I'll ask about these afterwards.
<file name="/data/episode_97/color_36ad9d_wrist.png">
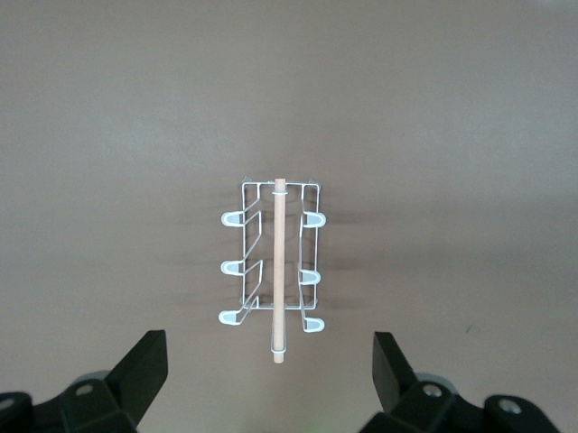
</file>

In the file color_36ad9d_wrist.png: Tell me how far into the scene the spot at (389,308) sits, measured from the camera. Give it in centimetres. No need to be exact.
Close to 65 centimeters.
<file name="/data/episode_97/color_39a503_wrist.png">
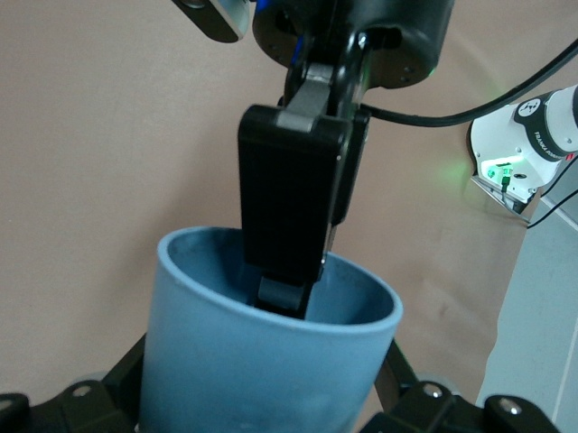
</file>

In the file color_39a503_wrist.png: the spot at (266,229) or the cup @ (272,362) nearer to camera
The cup @ (272,362) is nearer.
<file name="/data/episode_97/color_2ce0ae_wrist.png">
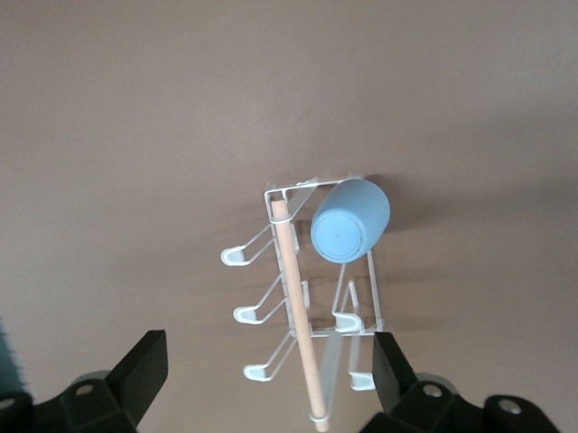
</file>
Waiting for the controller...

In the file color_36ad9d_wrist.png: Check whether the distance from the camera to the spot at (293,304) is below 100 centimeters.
Yes.
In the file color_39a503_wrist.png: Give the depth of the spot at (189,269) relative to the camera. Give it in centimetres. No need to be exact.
14 centimeters, roughly.
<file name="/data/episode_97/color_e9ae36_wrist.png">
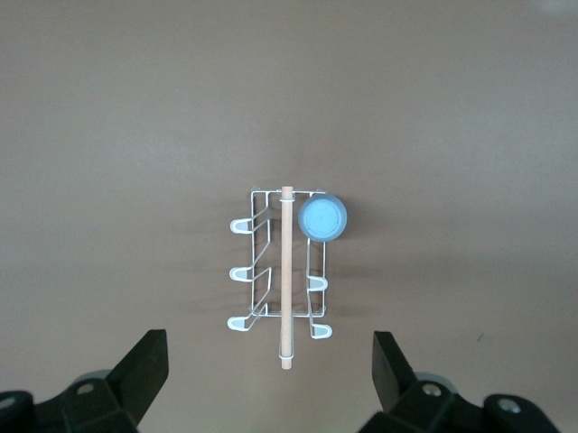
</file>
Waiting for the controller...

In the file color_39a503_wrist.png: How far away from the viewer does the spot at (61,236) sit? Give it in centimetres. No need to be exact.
Close to 44 centimeters.
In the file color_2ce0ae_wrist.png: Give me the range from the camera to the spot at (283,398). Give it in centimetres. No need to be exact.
58 centimeters or so.
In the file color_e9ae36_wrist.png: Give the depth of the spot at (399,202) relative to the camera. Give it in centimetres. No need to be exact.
It's roughly 62 centimeters from the lens.
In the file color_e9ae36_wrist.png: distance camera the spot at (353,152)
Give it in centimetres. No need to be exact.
Looks like 61 centimeters.
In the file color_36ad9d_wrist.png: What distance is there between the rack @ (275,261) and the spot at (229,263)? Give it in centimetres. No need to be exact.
Roughly 6 centimeters.
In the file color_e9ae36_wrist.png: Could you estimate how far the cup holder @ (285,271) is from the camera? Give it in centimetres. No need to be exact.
It's 46 centimeters away.
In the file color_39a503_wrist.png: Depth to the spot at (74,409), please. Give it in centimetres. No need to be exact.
About 10 centimeters.
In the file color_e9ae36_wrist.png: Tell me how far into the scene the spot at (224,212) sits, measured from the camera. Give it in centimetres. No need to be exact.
I'd estimate 63 centimeters.
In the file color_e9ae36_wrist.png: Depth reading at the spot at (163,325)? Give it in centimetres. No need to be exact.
It's roughly 65 centimeters from the lens.
